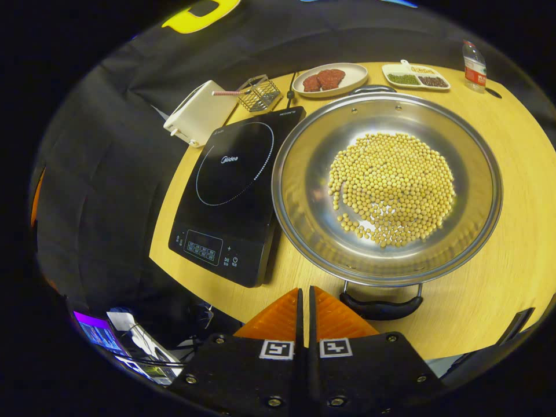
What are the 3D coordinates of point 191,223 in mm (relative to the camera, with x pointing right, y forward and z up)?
(-178, 353, -33)

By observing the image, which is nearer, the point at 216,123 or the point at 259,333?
the point at 259,333

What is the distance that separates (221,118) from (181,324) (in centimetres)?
150.1

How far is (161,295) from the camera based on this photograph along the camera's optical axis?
3.026 feet

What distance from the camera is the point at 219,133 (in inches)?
16.27

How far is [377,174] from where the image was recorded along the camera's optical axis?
218 mm

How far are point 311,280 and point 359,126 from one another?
26.9 centimetres

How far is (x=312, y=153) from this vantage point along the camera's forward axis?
25.4 cm

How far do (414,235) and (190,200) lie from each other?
16.40 inches

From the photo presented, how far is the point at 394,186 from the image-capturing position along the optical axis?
0.664 feet

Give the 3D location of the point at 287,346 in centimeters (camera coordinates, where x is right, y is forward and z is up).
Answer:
(0.1, 6.0, -6.8)

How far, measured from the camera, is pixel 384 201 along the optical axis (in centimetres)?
20.6

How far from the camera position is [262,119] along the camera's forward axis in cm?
34.3

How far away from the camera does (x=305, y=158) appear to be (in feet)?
0.827

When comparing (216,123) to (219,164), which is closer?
(219,164)

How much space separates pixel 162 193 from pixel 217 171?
95.4cm

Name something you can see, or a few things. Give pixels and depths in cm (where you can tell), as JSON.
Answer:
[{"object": "flat black induction cooktop", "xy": [231, 197], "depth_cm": 31.1}, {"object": "white toaster", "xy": [198, 114], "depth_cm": 42.6}, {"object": "light wooden table", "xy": [515, 191]}, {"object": "wire basket", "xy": [258, 92]}, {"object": "small bottle", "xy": [474, 65]}]

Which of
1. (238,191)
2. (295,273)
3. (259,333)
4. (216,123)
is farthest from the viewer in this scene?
(216,123)
